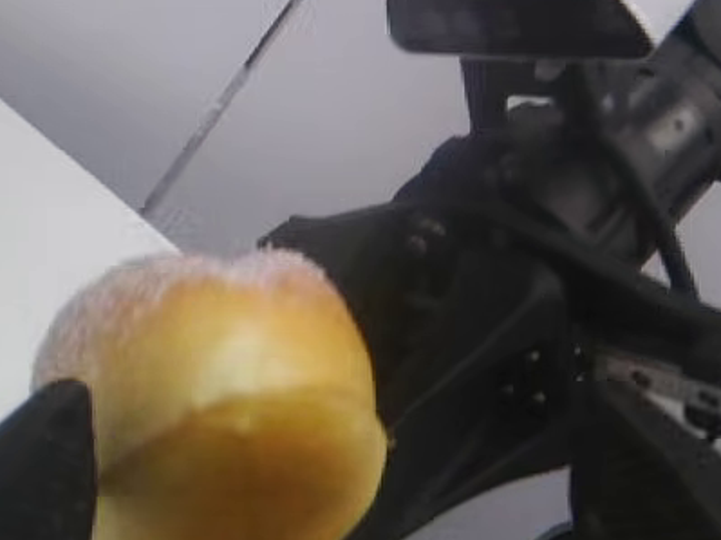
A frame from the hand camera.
Operator: Can you tell how far the surface at <449, 168> is from the camera? Give it in centimeters. Tell me briefly.
Robot: About 21.4 cm.
Operator: Camera-to-bread located at <219, 456> range? Give it in centimeters. Tell me briefly.
Robot: I'd say 11.3 cm.
Operator: Which is nearer to us in this shot, the surface at <636, 410> or the surface at <37, 22>? Tell me briefly.
Robot: The nearer one is the surface at <636, 410>.
Operator: How far is the surface at <611, 443> from where the picture was taken? Give it in centimeters. Tell me briefly.
Robot: That's 10.8 cm.
Operator: How long would a straight line from the surface at <642, 484> to the bread located at <219, 456> be? Give it in centimeters. Tell me briefly.
Robot: Straight line: 5.0 cm.
Operator: How distant is the surface at <37, 22> from the surface at <636, 410>? Give it in centimeters. Tell me briefly.
Robot: About 90.0 cm, straight-line.
